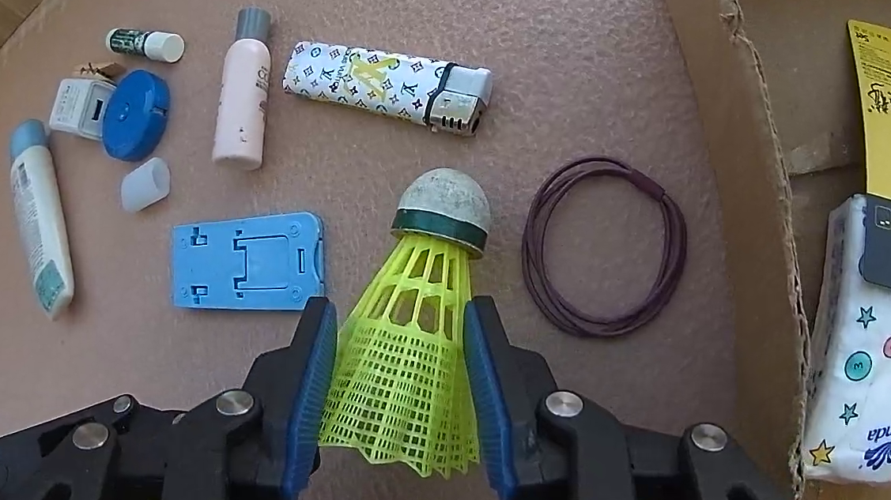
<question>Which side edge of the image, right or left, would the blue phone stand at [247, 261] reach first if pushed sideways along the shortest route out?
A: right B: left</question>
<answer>B</answer>
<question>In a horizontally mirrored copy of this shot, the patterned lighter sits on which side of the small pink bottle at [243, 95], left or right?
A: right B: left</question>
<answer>B</answer>
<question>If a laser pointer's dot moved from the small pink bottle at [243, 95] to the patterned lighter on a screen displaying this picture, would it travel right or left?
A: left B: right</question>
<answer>B</answer>
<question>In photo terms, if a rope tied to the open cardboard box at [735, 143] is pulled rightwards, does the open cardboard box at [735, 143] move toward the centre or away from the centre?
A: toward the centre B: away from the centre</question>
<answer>B</answer>
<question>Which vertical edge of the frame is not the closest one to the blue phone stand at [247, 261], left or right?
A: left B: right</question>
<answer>B</answer>
